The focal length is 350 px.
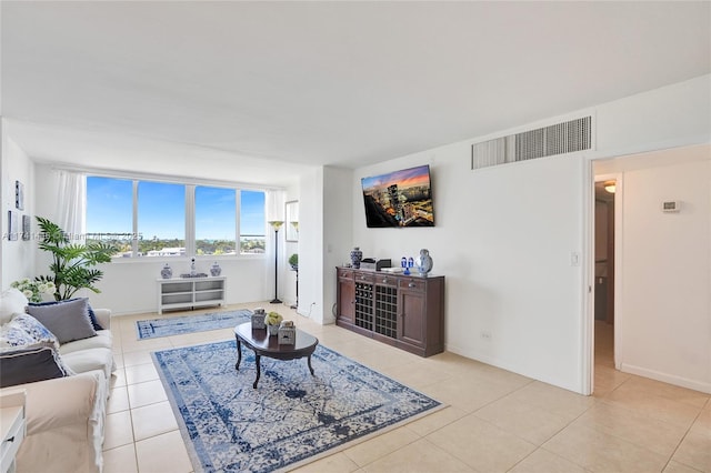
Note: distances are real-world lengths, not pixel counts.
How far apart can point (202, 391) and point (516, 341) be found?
3.11 meters

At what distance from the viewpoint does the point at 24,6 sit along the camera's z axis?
1728 mm

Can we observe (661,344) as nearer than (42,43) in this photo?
No

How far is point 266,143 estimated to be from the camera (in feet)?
14.0

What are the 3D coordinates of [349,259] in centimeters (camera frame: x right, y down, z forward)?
(-10, 38, 583)

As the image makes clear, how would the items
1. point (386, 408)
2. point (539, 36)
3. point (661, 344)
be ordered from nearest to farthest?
point (539, 36), point (386, 408), point (661, 344)

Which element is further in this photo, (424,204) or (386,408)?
(424,204)

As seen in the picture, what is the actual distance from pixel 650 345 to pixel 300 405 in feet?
11.8

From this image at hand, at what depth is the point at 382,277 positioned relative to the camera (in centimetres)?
468

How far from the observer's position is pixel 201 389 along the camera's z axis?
3.17 m

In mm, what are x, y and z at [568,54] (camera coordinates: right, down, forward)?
(1331, -1136, 2172)

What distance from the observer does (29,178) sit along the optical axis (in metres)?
5.12

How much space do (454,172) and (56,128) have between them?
174 inches

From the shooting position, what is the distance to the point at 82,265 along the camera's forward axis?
18.6 feet

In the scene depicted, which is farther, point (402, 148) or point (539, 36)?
point (402, 148)

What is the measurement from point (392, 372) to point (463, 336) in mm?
1076

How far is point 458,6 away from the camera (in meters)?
1.72

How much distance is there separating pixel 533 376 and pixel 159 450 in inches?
129

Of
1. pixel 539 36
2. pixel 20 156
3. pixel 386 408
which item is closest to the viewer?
pixel 539 36

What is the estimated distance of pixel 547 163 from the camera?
11.2 feet

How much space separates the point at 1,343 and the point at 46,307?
1.21 m

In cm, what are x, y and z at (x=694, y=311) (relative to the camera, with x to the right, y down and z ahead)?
(328, 72, 335)

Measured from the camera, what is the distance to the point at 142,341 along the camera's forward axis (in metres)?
4.60
